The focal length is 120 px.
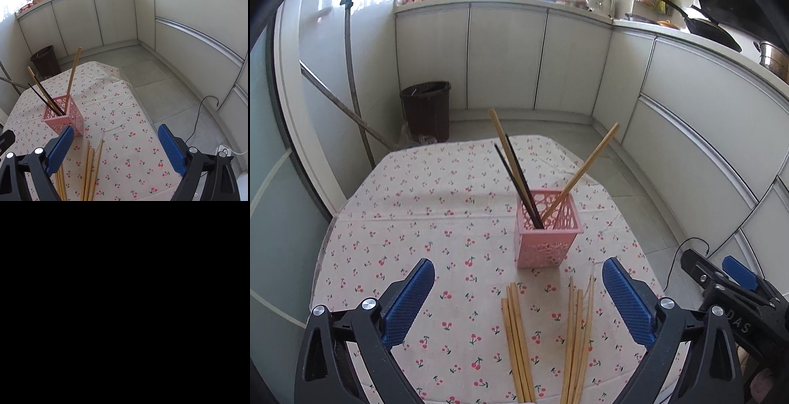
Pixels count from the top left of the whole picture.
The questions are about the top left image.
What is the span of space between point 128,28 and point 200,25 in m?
0.874

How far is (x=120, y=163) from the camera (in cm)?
24.5

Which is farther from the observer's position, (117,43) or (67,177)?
(117,43)

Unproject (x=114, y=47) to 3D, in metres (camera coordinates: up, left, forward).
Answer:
(0.602, 0.097, 1.218)

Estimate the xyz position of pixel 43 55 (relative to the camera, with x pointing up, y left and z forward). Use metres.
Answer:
(0.370, 0.666, 0.739)

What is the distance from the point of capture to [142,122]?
313mm

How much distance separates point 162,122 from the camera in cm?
59.5

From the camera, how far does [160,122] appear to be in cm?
59.7

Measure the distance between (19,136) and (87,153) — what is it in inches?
11.81

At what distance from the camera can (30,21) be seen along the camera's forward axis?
64.2cm

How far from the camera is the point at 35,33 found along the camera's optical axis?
29.82 inches

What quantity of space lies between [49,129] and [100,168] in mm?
211

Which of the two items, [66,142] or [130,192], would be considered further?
[130,192]

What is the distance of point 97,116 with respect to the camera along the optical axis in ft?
1.117

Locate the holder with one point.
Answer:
[65, 116]

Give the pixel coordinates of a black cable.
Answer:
(199,110)

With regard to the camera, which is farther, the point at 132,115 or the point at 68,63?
the point at 68,63

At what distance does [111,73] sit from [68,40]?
82.0 cm

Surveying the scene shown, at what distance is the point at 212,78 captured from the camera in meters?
0.462
